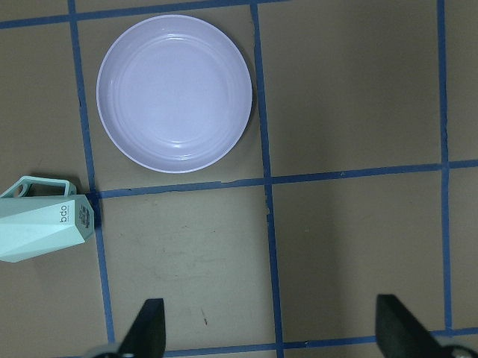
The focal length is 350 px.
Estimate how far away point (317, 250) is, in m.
0.484
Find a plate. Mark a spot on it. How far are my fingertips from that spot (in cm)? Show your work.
Where the fingertips would meet: pixel (267, 304), depth ≈ 16.0 cm
Plate: pixel (175, 89), depth ≈ 46.1 cm
Forward = object depth - fingertip depth = 46.1 - 16.0 = 30.1 cm
Right of the fingertips ≈ -10.0 cm
Down from the fingertips ≈ -17.9 cm
Straight-line distance = sqrt(forward^2 + right^2 + down^2) = sqrt(30.1^2 + (-10.0)^2 + (-17.9)^2) = 36.4 cm
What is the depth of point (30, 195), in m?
0.486
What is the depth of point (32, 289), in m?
0.499
